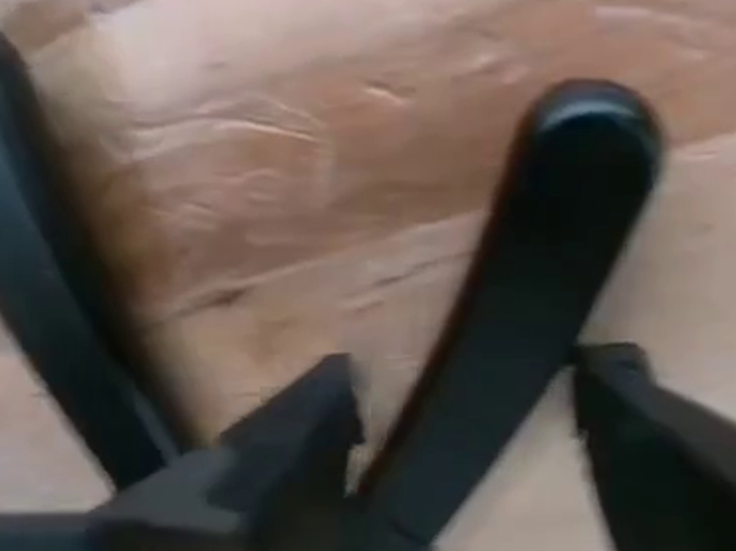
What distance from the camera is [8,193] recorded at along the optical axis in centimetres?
7.9

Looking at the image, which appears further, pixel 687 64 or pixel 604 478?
pixel 604 478

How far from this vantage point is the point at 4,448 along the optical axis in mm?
106

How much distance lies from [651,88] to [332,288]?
46 mm

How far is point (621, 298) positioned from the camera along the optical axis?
0.268 feet

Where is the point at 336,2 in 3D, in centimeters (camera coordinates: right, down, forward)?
(-0.3, -3.0, 7.0)

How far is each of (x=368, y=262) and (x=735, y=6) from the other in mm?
51

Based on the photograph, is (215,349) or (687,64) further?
(215,349)

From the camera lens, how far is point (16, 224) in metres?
0.08

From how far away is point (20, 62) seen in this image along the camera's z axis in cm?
7.5

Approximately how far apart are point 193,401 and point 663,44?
0.08 metres

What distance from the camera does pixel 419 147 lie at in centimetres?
7.6

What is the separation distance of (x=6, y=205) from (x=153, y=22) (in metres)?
0.03

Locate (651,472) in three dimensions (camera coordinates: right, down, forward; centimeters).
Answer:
(3.7, 2.6, 8.1)

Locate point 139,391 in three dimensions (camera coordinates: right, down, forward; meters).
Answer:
(-0.032, 0.016, 0.092)

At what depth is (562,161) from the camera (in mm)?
72

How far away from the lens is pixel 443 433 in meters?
0.09

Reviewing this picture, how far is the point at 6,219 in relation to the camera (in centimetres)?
8.1

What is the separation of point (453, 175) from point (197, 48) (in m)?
0.03

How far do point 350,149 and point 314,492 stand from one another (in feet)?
0.14
